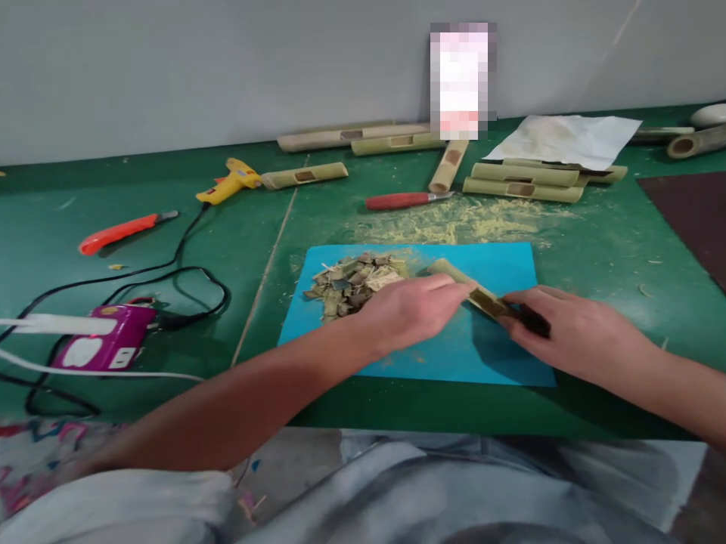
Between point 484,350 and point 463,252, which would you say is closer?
point 484,350

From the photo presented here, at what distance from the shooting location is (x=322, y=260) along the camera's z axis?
356 millimetres

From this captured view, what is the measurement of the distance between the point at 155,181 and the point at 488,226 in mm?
637

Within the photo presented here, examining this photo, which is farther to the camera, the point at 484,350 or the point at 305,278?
the point at 305,278

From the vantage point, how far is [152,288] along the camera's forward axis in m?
0.429

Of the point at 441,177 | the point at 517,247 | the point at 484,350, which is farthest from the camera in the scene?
the point at 441,177

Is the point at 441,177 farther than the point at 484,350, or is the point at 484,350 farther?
the point at 441,177

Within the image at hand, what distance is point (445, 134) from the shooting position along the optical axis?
1.353ft

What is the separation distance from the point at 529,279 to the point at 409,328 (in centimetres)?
16.8

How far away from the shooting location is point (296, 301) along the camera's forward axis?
0.336 meters

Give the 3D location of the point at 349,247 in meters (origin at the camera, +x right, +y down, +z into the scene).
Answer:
(-0.015, -0.045, 0.356)

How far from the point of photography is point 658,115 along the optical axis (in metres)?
0.304

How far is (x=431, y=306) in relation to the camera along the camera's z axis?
20.4 centimetres

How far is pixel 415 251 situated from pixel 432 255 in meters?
0.024

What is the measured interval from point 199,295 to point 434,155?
0.461 metres

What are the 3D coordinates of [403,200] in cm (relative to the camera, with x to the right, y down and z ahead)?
(5.9, -13.4, 34.6)

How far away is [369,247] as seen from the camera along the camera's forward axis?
34.6 centimetres

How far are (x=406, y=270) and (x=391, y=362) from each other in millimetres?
140

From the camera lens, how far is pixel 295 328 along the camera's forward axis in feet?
1.050

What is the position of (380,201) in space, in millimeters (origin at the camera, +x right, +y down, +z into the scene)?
(27, -132, 350)

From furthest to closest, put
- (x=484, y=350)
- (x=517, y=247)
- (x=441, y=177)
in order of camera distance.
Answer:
1. (x=441, y=177)
2. (x=517, y=247)
3. (x=484, y=350)

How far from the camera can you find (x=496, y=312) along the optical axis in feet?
0.764

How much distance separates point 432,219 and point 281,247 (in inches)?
8.90
